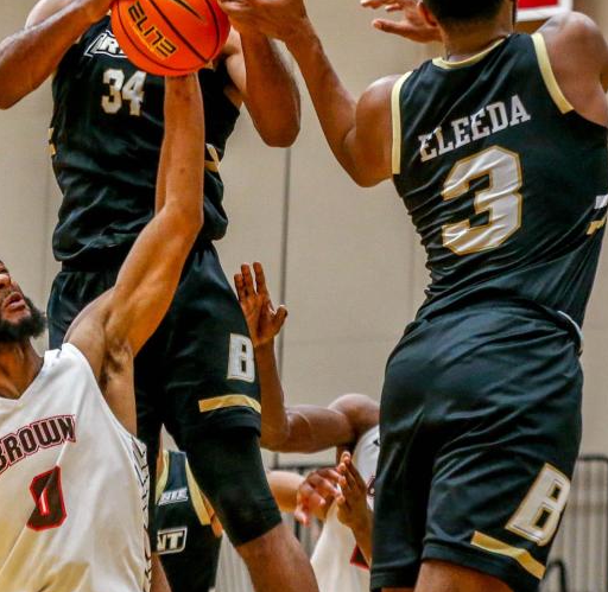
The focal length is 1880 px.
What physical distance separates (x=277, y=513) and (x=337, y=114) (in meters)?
1.31

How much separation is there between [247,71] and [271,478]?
92.7 inches

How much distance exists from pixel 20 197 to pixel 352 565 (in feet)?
40.9

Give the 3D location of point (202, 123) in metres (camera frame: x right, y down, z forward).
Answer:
(-0.32, -0.54, 5.85)

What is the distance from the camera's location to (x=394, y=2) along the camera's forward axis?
5.91 meters

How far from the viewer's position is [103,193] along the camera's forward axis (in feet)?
20.4

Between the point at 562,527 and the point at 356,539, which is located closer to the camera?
the point at 356,539

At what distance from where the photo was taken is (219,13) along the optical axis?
18.7 ft

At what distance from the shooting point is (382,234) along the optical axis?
1785 cm

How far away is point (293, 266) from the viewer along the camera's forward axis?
59.7 feet

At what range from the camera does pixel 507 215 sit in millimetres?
5181

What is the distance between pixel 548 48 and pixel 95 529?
1898 mm

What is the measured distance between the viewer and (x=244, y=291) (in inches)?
266

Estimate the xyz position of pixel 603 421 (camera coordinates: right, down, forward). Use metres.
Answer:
(2.63, 1.10, 16.71)

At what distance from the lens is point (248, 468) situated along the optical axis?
19.6ft

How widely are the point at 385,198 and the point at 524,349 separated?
12.9 metres

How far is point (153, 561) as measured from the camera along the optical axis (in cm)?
609

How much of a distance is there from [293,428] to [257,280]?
2.18 feet

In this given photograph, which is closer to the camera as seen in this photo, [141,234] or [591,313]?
[141,234]

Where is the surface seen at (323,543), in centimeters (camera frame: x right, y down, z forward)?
(8, 101, 768)

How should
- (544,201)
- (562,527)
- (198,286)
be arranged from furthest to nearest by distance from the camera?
(562,527), (198,286), (544,201)

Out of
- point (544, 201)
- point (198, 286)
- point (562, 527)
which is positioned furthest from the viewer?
point (562, 527)

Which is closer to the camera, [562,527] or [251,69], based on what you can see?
[251,69]
